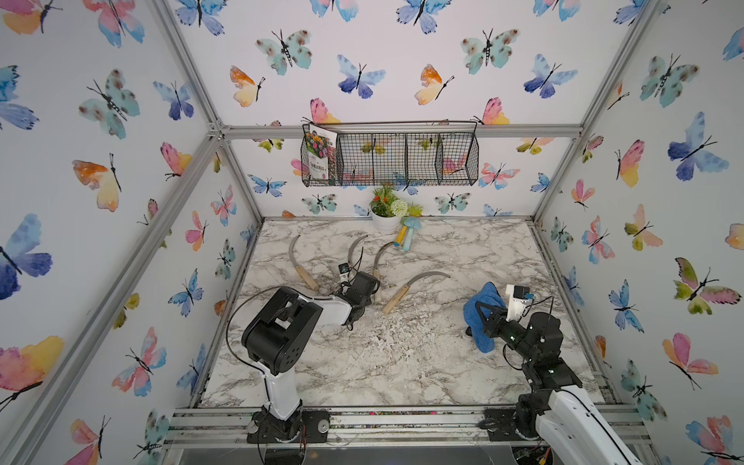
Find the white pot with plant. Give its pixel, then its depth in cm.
(388, 211), 107.5 cm
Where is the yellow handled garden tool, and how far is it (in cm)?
(401, 235), 115.2 cm
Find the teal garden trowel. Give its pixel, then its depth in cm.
(412, 222), 119.1 cm
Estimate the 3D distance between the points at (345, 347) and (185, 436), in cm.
45.2
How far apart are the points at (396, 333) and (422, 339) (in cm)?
8.5
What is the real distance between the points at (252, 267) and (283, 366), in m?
0.676
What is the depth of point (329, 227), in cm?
120.9
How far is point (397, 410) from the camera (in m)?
0.781
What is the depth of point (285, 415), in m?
0.624
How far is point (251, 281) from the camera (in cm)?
104.3
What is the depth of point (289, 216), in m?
1.267
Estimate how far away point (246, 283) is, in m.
1.039
